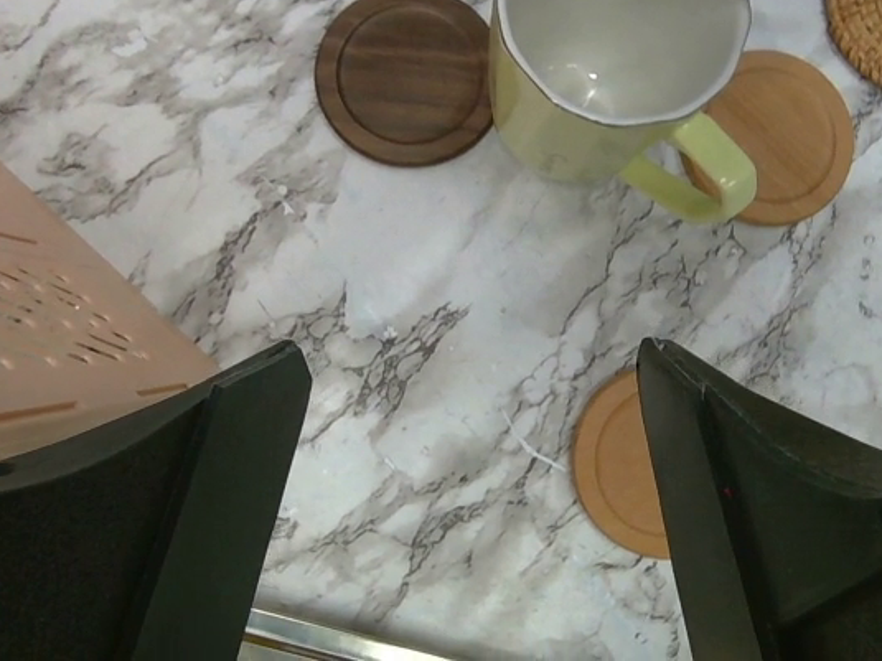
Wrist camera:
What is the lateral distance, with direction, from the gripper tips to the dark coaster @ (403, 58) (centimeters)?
3.9 centimeters left, approximately.
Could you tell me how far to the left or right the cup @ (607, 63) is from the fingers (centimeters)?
It's 5.4 centimeters right.
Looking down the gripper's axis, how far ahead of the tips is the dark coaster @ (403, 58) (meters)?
0.196 meters or so.
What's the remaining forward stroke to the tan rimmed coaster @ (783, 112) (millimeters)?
That'd be 187 millimeters.
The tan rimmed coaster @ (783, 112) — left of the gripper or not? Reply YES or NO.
NO
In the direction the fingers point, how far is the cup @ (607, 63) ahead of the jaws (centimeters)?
16.5 centimeters or so.
